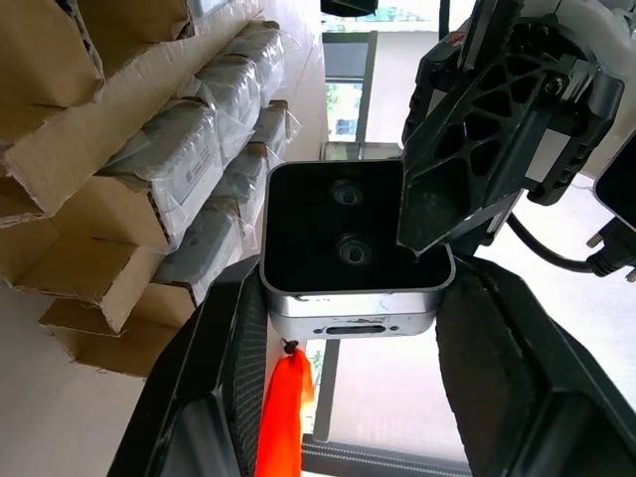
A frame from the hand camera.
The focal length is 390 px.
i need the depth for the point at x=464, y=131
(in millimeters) 87 mm
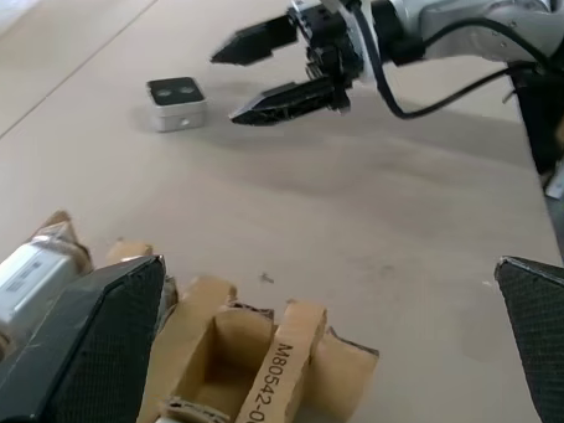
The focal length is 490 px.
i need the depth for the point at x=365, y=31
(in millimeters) 332 mm
